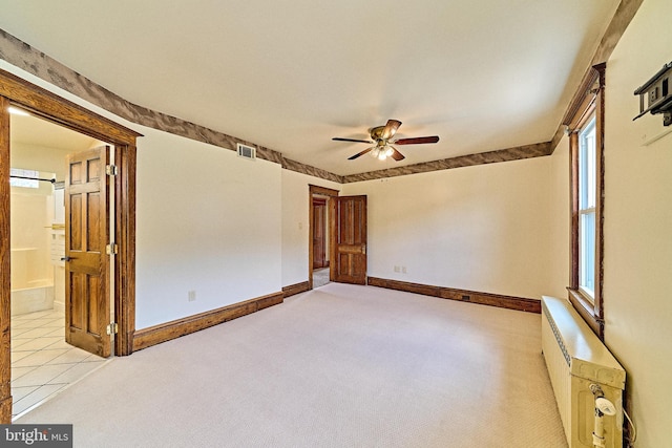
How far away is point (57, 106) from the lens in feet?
6.16

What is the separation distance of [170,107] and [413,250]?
4.48 meters

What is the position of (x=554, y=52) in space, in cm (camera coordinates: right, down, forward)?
(160, -125, 179)

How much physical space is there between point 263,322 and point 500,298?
380 cm

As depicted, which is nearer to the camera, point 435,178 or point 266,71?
point 266,71

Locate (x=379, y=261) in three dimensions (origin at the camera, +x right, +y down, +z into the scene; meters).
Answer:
(0.97, 0.84, 5.46)

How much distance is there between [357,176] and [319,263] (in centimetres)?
337

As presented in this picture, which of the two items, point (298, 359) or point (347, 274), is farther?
point (347, 274)

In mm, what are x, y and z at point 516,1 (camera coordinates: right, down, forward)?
(1016, -1256, 1380)

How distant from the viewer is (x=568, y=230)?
265 cm

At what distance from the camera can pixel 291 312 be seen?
12.5 ft

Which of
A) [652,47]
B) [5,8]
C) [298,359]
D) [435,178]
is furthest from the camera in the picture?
[435,178]

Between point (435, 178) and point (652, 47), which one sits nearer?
point (652, 47)

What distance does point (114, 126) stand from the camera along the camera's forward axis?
2.35 meters

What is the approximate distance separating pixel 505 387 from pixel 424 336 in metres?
1.01

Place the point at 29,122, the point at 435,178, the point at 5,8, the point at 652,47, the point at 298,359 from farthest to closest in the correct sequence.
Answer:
the point at 435,178 → the point at 29,122 → the point at 298,359 → the point at 5,8 → the point at 652,47

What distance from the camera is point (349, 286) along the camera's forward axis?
17.9 feet

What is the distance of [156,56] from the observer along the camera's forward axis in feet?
6.00

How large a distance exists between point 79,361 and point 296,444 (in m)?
2.43

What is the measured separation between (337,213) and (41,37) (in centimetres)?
488

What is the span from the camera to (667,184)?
990 millimetres

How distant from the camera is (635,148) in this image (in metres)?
1.23

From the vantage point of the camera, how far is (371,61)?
73.9 inches
